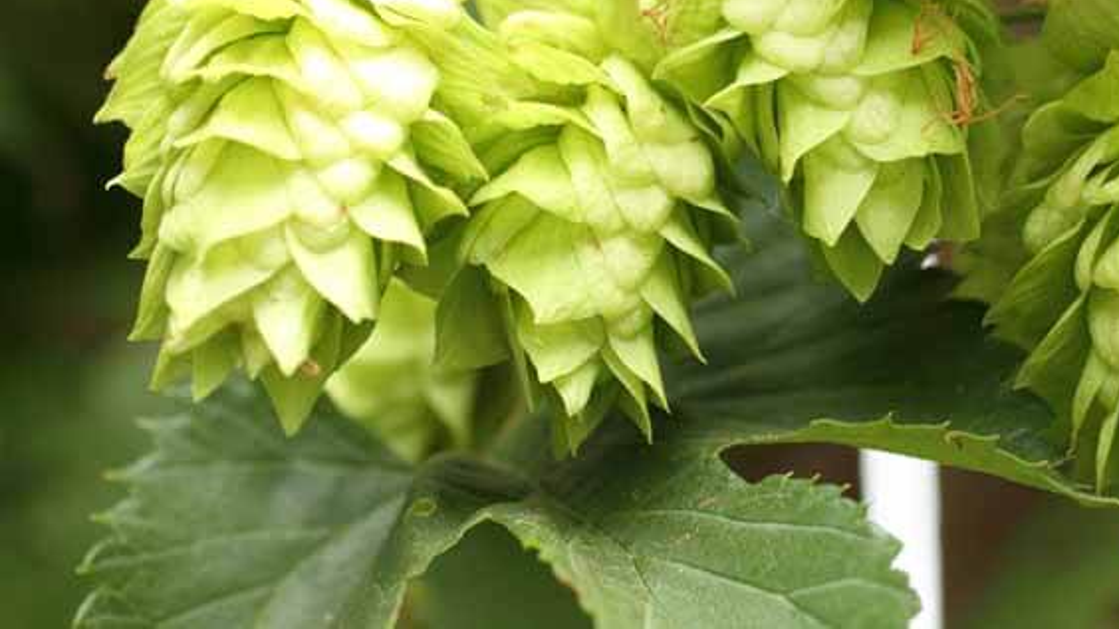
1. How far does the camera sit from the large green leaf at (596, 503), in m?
0.211
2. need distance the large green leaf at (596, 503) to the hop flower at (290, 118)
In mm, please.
37
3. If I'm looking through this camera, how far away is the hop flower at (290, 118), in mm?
191
